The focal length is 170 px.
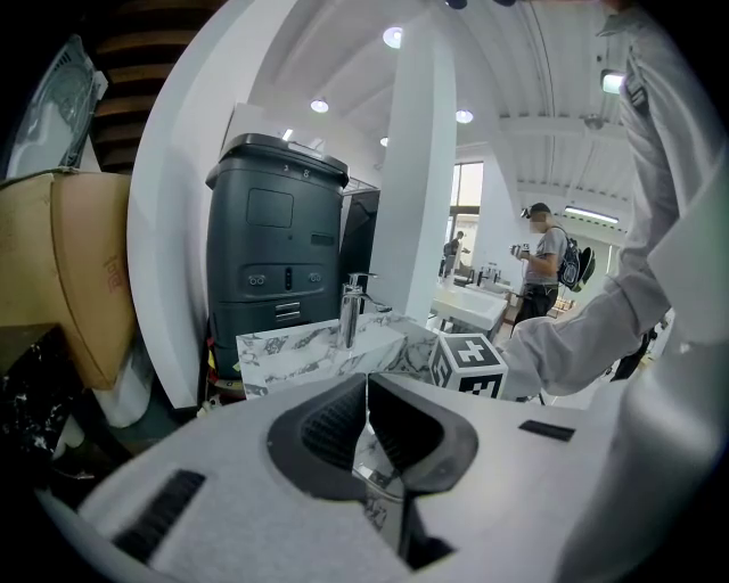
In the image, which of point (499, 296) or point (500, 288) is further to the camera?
point (500, 288)

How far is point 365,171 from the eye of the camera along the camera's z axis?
17.697ft

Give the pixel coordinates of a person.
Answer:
(545, 268)

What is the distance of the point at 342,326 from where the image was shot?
36.7 cm

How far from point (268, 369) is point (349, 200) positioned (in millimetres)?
1027

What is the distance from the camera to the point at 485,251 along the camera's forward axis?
161.83 inches

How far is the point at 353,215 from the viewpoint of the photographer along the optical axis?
0.987 m

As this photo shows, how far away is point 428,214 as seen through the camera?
56.9cm

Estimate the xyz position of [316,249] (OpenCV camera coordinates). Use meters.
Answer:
(-0.197, -0.163, 0.670)

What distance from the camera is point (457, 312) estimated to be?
0.716 m

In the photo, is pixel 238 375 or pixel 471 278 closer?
pixel 238 375

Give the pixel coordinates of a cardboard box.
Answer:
(81,273)

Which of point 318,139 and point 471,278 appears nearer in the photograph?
point 471,278

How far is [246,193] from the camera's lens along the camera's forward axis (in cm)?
44.3

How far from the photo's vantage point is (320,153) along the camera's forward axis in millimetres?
500

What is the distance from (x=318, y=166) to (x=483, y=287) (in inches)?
78.53

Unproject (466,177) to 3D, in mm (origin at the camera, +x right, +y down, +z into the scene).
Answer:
(3280, -3662, 4483)

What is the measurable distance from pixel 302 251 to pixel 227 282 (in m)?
0.292

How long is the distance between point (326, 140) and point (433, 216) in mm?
5740

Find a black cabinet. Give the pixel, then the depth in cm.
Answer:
(273, 268), 56.9 cm
